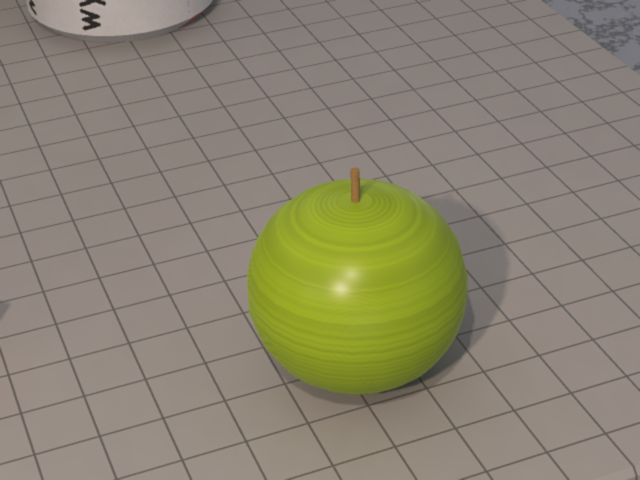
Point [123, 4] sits 0.583 metres from the camera.
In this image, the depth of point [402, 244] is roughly 0.367 metres.
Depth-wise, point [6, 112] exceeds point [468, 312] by 0.118 metres.
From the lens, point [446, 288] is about 0.373 metres away.
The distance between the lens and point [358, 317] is 0.363 metres.
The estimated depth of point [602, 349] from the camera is 0.413 metres.
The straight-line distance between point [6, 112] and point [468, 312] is 0.225 metres.
